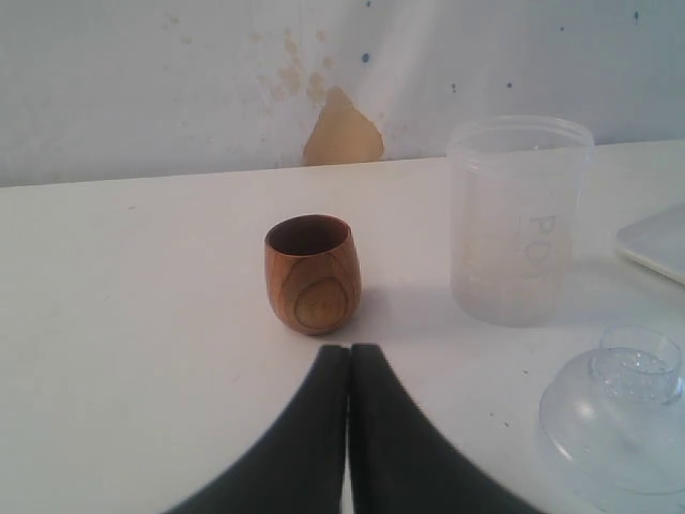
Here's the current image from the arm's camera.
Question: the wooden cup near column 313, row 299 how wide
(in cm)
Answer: About 6.8 centimetres, judging by the image.

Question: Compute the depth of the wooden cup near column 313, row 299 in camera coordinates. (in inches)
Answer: The wooden cup near column 313, row 299 sits about 15.0 inches away.

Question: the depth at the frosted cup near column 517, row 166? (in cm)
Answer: Maybe 34.8 centimetres.

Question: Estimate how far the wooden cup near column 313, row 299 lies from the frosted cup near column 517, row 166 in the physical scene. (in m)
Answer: They're about 0.168 metres apart.

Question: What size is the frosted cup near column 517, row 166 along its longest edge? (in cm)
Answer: Around 16.1 centimetres, longest side.

